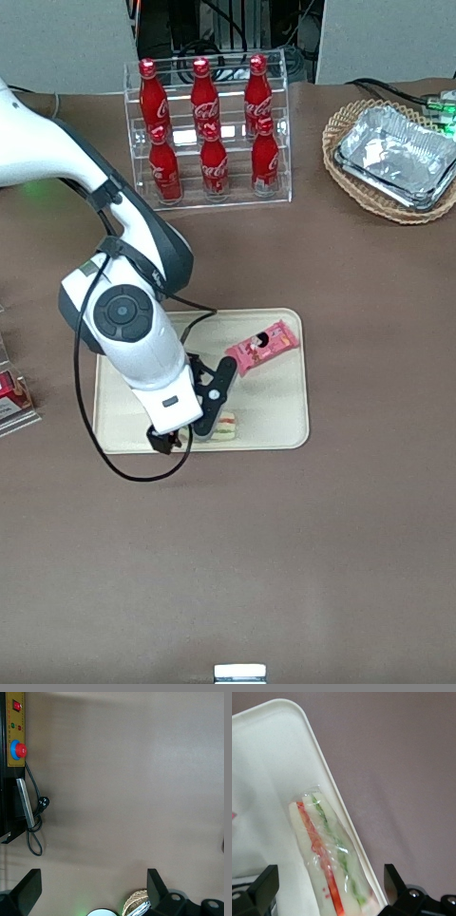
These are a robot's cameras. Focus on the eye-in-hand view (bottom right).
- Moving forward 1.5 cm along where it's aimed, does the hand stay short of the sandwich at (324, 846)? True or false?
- True.
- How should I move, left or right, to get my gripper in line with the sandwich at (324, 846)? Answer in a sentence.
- Aligning the TCP with the sandwich at (324, 846) requires a shift to the left.
